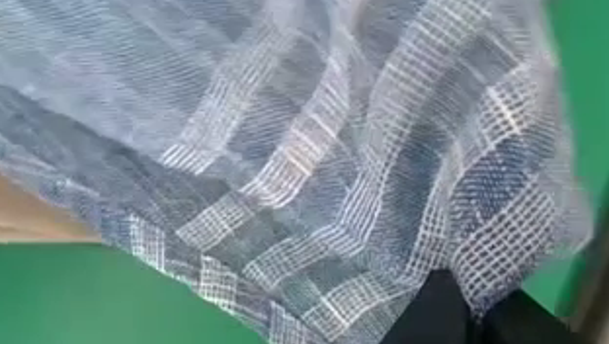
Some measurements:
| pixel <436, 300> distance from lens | 88 mm. |
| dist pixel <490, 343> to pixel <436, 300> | 11 mm. |
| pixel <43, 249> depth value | 225 mm. |
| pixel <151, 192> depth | 158 mm. |
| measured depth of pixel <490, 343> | 79 mm. |
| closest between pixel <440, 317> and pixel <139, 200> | Pixel <440, 317>. |
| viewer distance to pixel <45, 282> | 227 mm. |
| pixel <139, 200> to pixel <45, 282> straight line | 89 mm. |
